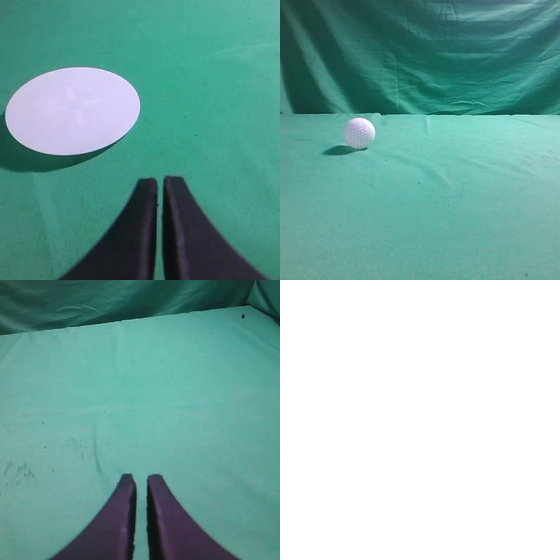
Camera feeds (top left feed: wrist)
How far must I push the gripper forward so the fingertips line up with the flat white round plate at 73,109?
Along the gripper's pointing direction, the flat white round plate at 73,109 lies ahead of the fingertips by 8.7 inches.
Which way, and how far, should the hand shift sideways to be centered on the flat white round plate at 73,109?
The left-right offset of the flat white round plate at 73,109 with respect to the end effector is 3.1 inches left.
